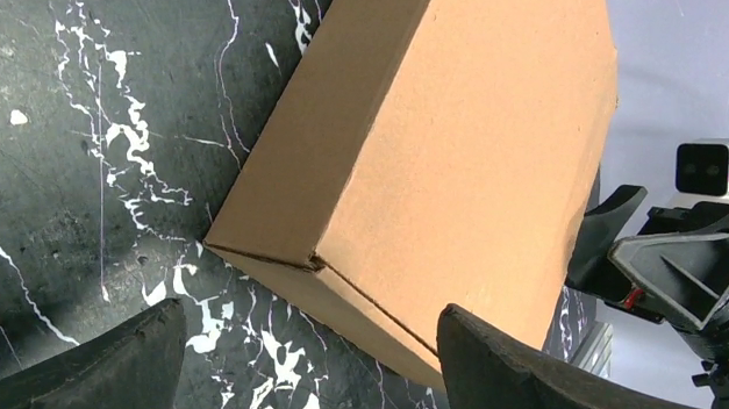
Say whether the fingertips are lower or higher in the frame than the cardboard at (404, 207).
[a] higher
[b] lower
b

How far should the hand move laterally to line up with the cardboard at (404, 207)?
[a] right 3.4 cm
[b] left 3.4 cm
a

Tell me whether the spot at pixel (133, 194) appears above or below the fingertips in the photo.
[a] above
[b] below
a

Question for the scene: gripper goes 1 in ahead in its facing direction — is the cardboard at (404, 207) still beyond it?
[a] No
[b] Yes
b

